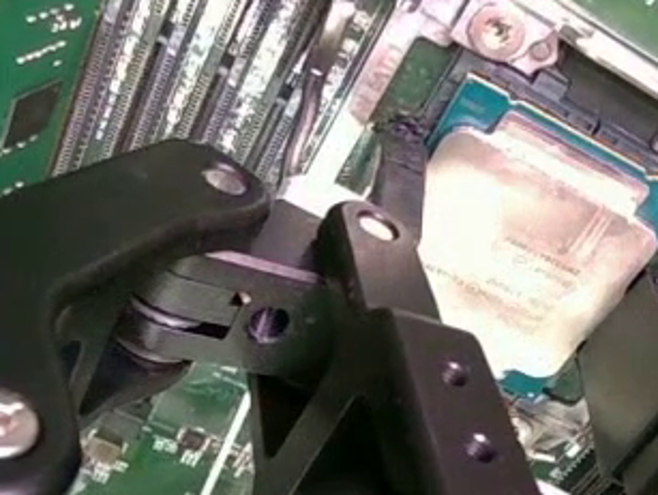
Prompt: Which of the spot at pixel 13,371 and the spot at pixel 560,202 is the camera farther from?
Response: the spot at pixel 560,202

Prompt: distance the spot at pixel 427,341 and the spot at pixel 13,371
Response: 3.8 centimeters

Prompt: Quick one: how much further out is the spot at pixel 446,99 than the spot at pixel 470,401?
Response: 5.7 centimeters

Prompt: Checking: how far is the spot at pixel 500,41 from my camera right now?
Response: 12.9 centimeters

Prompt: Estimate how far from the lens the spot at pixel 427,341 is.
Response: 8.6 centimeters

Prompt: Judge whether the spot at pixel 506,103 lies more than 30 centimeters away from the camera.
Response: no

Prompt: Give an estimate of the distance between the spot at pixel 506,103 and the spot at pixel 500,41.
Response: 1.1 centimeters

